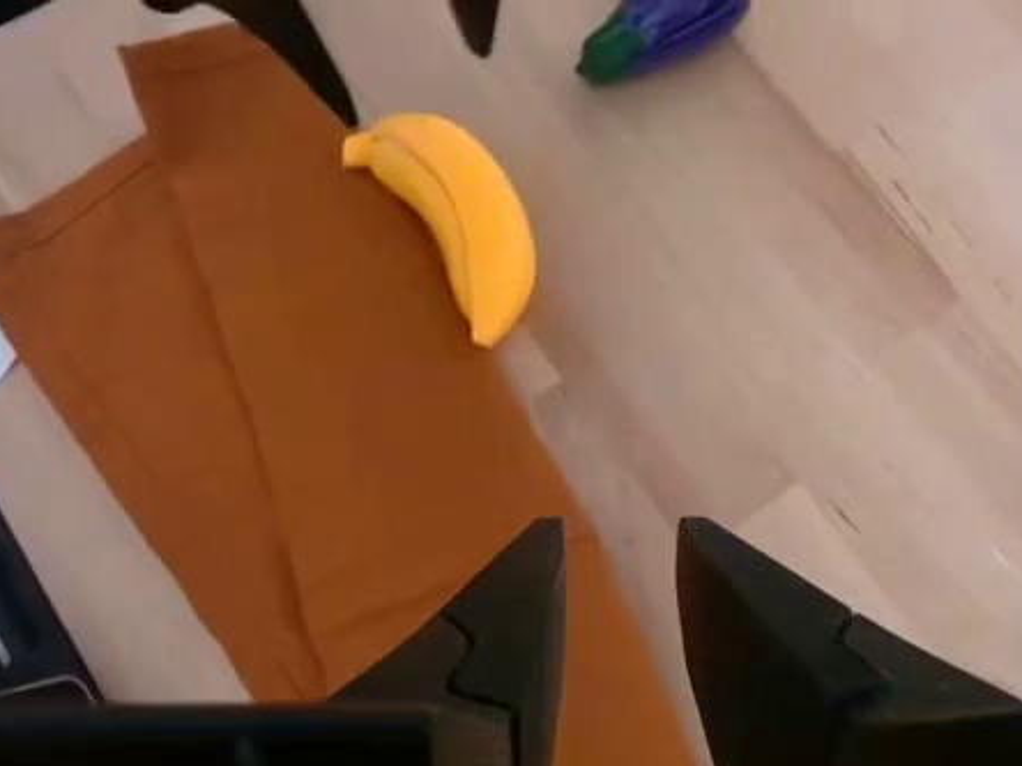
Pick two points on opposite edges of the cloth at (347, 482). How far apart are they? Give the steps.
True span ≈ 13.5 cm
Edges: (188, 592), (501, 377)
Span in pixels = √((501 − 188)² + (592 − 377)²) = 380 px
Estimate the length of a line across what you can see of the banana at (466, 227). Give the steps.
True span ≈ 8.7 cm
Edges: (387, 117), (523, 305)
Span in pixels = √((523 − 387)² + (305 − 117)²) = 232 px
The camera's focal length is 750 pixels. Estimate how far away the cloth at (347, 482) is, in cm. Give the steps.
Depth = focal length × true span ÷ span in pixels = 750 × 13.5 ÷ 380 = 26.6 cm
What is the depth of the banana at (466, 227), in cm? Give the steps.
Depth = focal length × true span ÷ span in pixels = 750 × 8.7 ÷ 232 = 28.1 cm
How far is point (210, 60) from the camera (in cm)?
28.1
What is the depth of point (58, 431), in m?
0.28
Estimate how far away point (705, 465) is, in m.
0.27
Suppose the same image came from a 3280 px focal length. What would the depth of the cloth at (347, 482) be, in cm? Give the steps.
Depth = focal length × true span ÷ span in pixels = 3280 × 13.5 ÷ 380 = 116.5 cm
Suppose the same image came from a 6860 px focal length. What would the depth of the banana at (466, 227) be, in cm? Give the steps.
Depth = focal length × true span ÷ span in pixels = 6860 × 8.7 ÷ 232 = 257.2 cm
